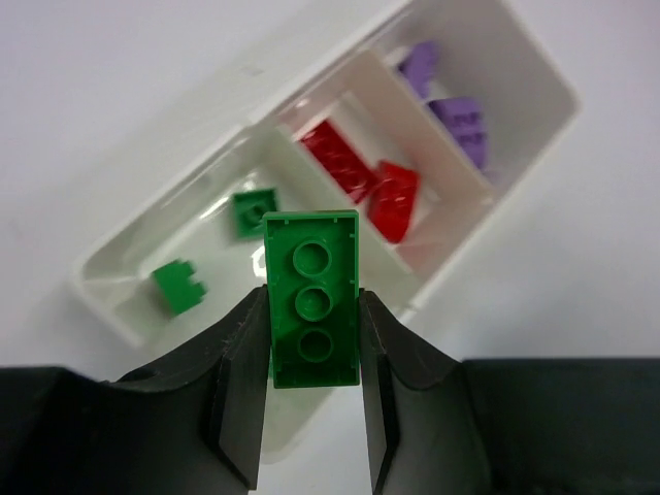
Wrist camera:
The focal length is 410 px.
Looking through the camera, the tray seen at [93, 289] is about 193 mm away.
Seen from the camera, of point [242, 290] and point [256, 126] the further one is point [242, 290].
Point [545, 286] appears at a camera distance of 375 mm.
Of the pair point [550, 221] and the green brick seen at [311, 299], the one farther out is point [550, 221].
